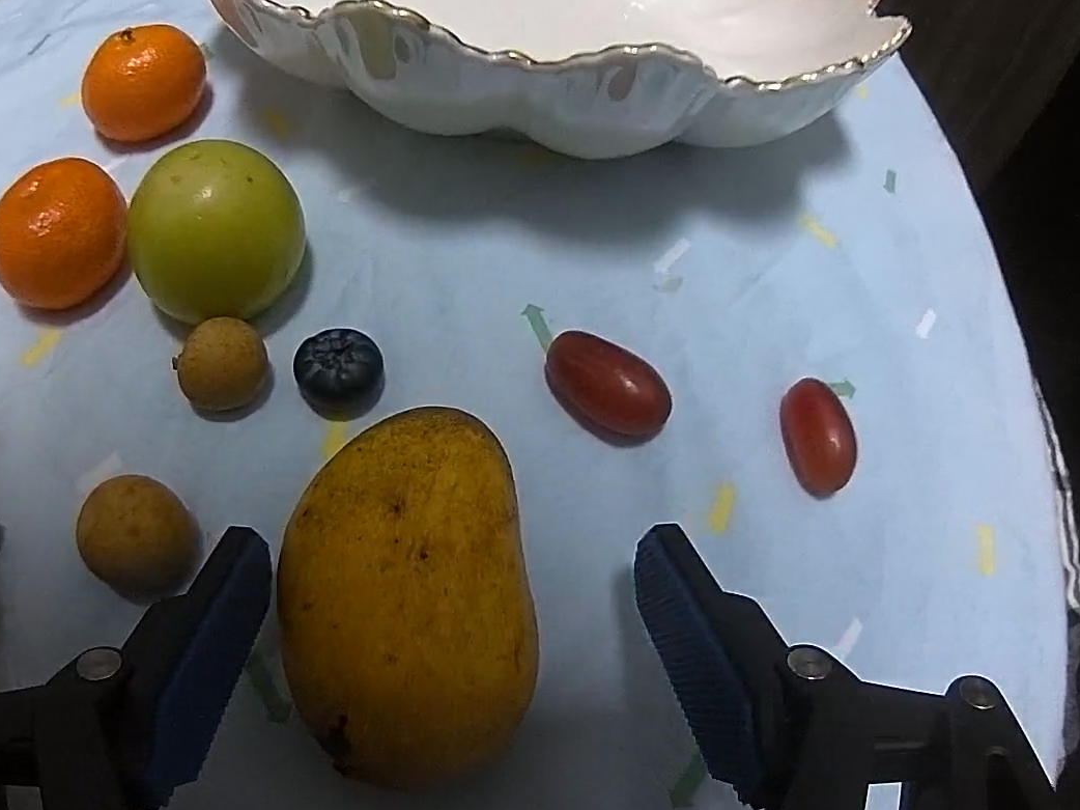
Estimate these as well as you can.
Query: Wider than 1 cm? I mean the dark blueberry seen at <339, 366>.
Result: Yes.
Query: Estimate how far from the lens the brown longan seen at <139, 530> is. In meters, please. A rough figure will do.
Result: 0.12 m.
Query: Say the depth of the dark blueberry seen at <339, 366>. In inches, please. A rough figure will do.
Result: 6 in.
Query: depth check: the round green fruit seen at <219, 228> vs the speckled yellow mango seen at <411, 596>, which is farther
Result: The round green fruit.
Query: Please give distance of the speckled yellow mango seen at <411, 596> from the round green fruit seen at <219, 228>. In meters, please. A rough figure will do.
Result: 0.09 m.
